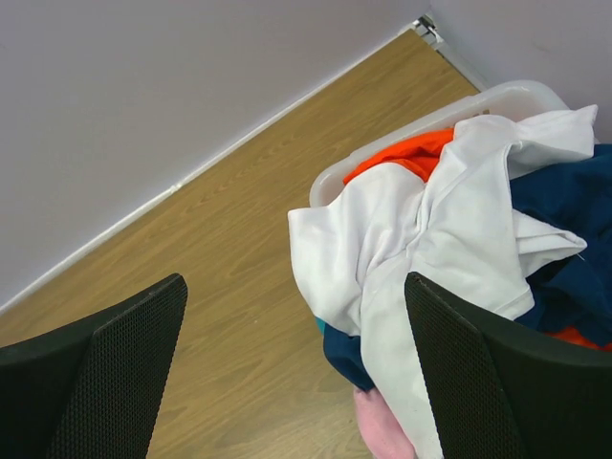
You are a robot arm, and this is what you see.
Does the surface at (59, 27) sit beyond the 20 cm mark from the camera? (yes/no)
yes
